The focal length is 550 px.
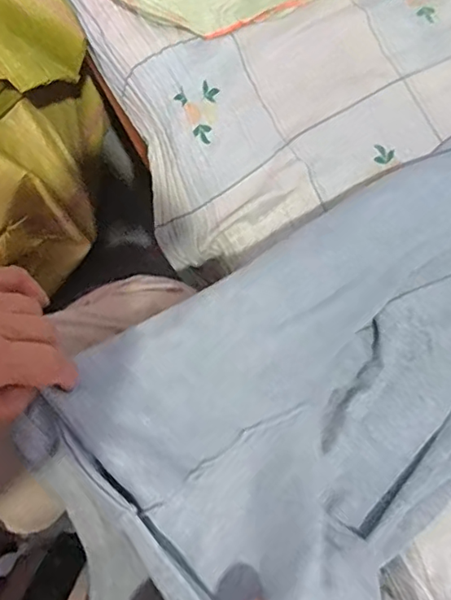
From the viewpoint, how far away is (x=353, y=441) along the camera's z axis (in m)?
0.445

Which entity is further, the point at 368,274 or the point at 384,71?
the point at 384,71

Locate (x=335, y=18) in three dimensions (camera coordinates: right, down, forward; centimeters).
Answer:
(11.1, -28.2, 52.2)

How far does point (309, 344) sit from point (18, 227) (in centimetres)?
41.6

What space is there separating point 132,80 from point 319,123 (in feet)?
0.607

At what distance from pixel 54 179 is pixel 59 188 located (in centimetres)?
1.5

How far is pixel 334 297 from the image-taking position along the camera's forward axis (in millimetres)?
427

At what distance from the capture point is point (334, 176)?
0.504m

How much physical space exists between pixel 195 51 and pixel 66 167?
0.974 feet

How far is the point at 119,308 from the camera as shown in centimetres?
45.9

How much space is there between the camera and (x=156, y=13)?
1.587 ft

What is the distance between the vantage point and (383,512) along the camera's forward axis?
1.424 feet

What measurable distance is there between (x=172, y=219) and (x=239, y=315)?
0.144 m

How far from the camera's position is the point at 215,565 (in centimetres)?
35.1

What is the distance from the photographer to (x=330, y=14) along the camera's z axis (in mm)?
521

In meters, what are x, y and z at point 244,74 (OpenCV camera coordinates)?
(0.019, -0.218, 0.503)

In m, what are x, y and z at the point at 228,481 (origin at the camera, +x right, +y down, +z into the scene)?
(-0.002, 0.107, 0.370)

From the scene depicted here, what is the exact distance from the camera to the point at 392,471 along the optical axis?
0.449 metres

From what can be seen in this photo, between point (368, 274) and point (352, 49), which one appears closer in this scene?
point (368, 274)

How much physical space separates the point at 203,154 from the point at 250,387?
21.5 centimetres
